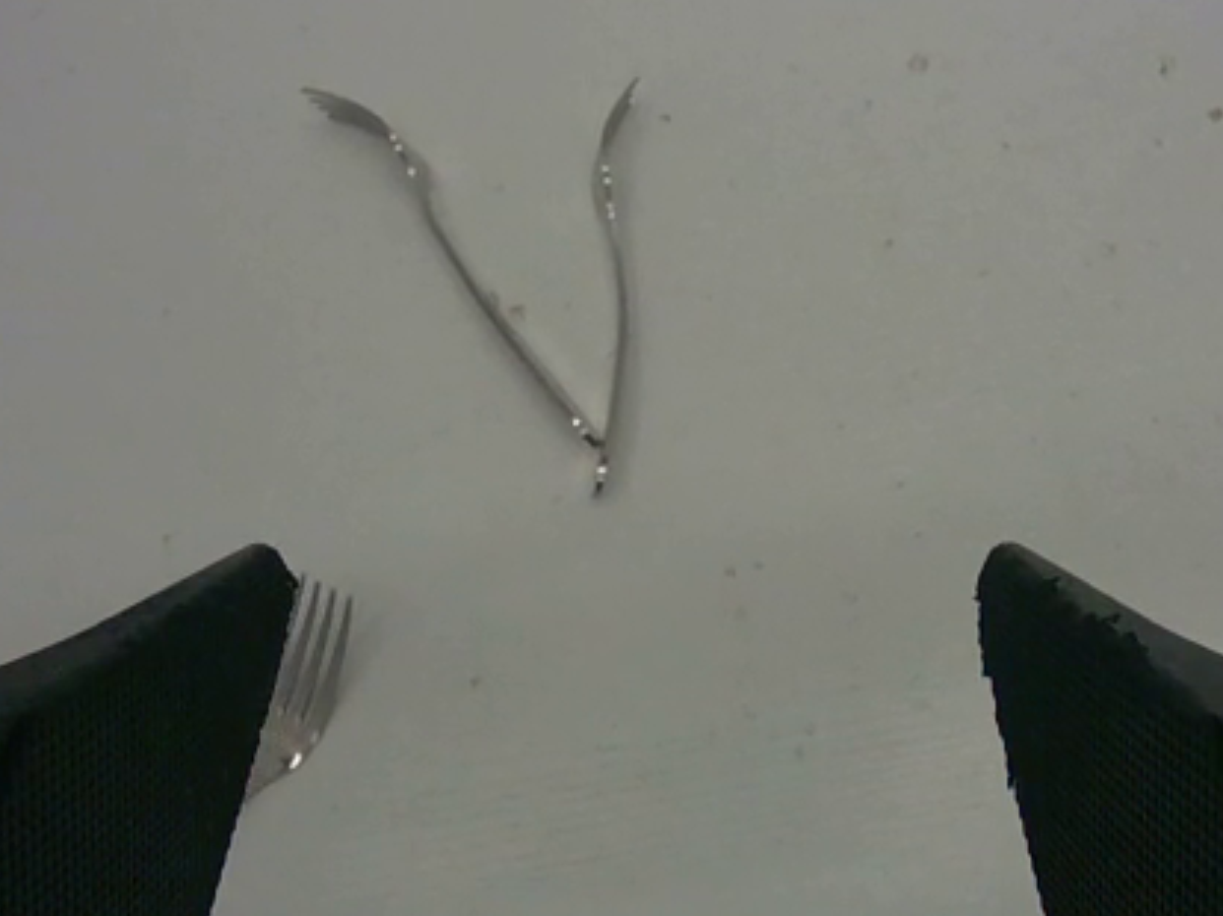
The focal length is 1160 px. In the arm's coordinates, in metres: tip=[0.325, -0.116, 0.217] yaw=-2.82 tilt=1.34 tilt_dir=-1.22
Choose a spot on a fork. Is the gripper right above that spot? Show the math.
Fork: pixel (299, 710)
Where the gripper would land: (745, 862)
Error right in the picture ≈ -0.138 m
Error up in the picture ≈ 0.047 m
Picture right, in the arm's axes = (cos(yaw), sin(yaw)) = (cos(-2.82), sin(-2.82)) = (-0.949, -0.316)
Picture up, in the arm's axes = (-sin(yaw), cos(yaw)) = (0.316, -0.949)
Move = error right · picture right + error up · picture up = -0.138 · (-0.949, -0.316) + 0.047 · (0.316, -0.949) = (0.146, -0.001) m
New position = tip + move = (0.325, -0.116) + (0.146, -0.001) = (0.471, -0.117) m
Length of the move = √(0.146² + (-0.001)²) = 0.146 m
Lined up (within 0.02 m)? 0.146 ≥ 0.02, so no
